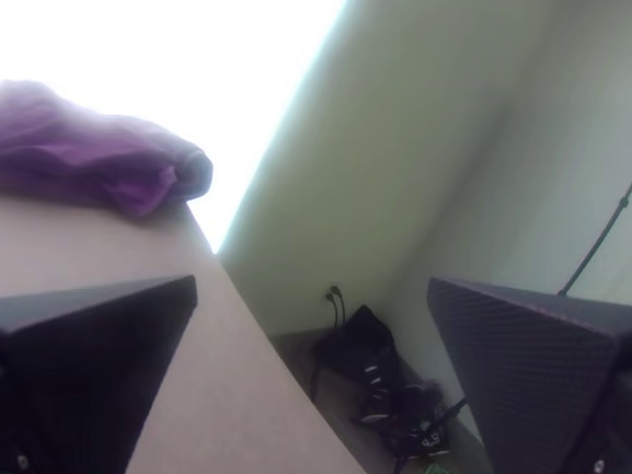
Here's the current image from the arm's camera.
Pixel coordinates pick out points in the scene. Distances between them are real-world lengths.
spatial distance the point at <536, 181> to the point at <216, 237> ... 110.7 cm.
the point at <382, 137> range from camera ... 101.7 cm.
viewer distance to the point at <362, 324> ... 154.2 cm.
